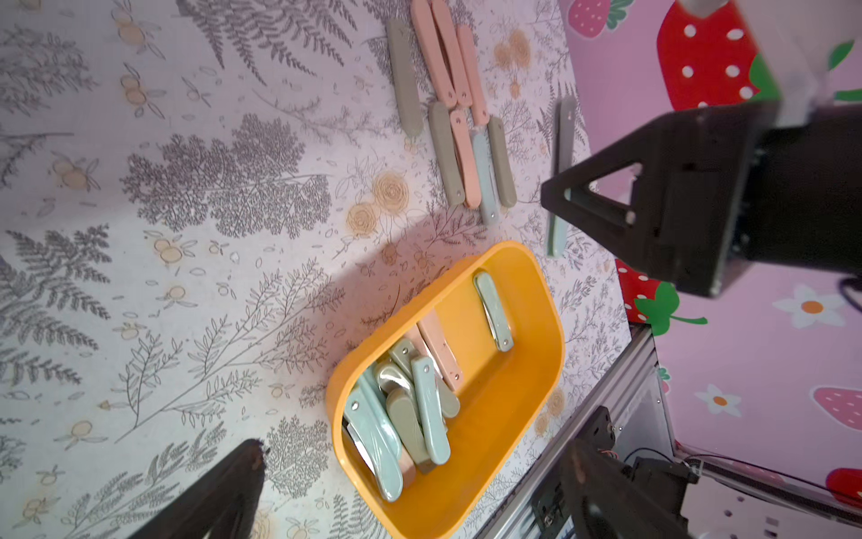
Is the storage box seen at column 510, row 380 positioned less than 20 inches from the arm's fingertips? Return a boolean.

true

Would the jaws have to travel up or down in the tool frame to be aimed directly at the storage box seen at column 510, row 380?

down

